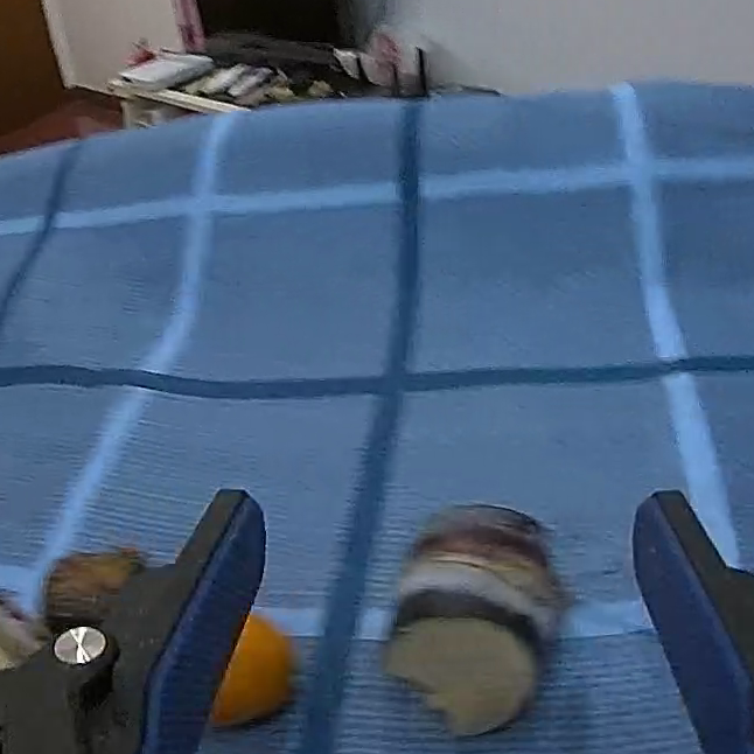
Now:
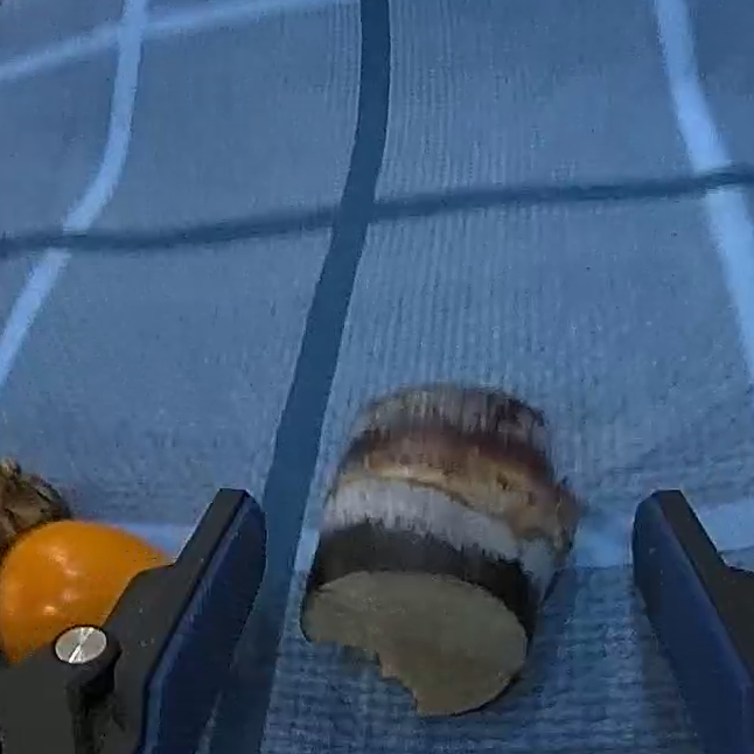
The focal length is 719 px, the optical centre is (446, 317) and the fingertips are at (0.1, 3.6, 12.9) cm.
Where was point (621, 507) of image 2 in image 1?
[598, 597]
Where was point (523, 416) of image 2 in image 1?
[532, 528]
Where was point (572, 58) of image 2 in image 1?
[568, 264]
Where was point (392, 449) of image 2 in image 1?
[444, 544]
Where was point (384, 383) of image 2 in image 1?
[424, 510]
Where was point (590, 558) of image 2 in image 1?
[575, 631]
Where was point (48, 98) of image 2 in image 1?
[122, 251]
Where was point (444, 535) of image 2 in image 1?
[481, 594]
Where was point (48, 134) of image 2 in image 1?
[123, 283]
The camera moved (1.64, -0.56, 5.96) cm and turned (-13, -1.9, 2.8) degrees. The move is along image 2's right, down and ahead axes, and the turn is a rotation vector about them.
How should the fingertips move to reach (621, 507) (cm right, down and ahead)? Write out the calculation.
Same point in image 1: (598, 597)
Lens distortion: too large to triangulate
Depth by eye ≈ 13.2 cm
Right of the camera ≈ 3.4 cm
Down from the camera ≈ 3.6 cm
From the fingertips = (right, down, depth) − fingertips = (3.4, 3.6, 13.2) − (0.1, 3.6, 12.9) = (3.3, 0.0, 0.3) cm
If I closed now, would that point be between the fingertips? maybe
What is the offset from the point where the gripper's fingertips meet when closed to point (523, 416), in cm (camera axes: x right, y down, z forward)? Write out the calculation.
Same point in image 1: (532, 528)
Lens distortion: too large to triangulate
Depth by eye ≈ 12.0 cm
Right of the camera = (x − centre x) × depth ÷ focal length = (523 − 446) × 12.0 ÷ 719 = 1.3 cm
Down from the camera = (y − centre y) × depth ÷ focal length = (416 − 317) × 12.0 ÷ 719 = 1.7 cm
From the fingertips = (right, down, depth) − fingertips = (1.3, 1.7, 12.0) − (0.1, 3.6, 12.9) = (1.2, -1.9, -0.9) cm
If I closed now, would that point be between the fingertips? no
